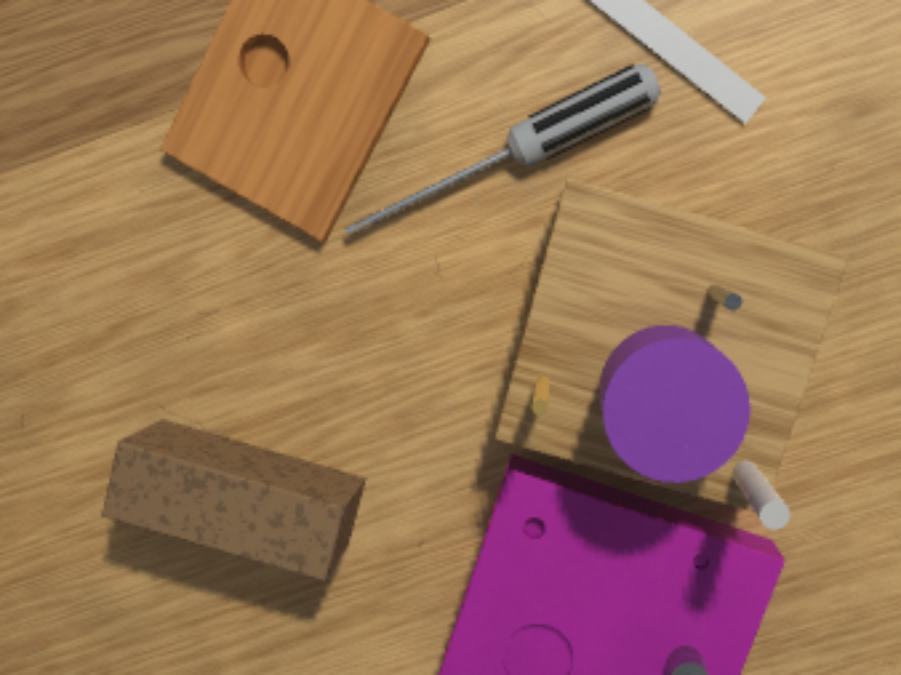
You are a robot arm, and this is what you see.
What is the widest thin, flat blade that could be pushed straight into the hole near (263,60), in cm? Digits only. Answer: 2
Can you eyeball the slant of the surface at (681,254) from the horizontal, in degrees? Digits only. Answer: 0
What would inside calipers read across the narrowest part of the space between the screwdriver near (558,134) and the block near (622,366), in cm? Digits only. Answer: 1
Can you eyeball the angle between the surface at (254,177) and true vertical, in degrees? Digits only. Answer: 90
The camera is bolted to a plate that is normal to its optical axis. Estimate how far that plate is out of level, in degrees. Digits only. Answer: 8
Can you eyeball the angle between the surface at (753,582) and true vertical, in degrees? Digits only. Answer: 90
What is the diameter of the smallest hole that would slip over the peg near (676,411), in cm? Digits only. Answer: 4
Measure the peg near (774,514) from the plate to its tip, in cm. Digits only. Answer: 6
